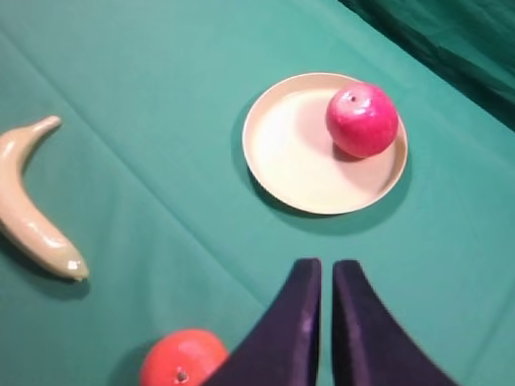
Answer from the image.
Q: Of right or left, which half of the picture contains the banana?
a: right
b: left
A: b
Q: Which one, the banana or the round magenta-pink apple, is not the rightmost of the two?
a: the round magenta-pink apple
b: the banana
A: b
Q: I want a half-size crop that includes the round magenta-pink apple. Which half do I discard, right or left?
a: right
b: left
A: b
